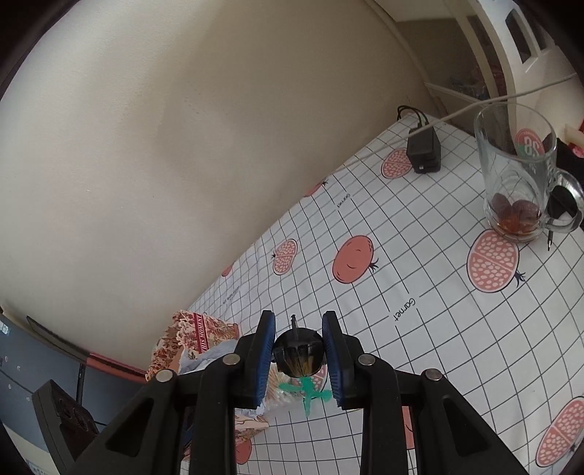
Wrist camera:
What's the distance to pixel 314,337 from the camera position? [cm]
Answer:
about 11 cm
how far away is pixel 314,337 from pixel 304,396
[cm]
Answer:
about 20 cm
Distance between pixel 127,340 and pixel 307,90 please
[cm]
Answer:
about 137 cm
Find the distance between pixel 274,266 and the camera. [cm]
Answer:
about 43 cm
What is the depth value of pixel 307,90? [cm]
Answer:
about 35 cm
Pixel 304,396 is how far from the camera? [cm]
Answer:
about 25 cm
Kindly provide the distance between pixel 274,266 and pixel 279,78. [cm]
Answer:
about 37 cm
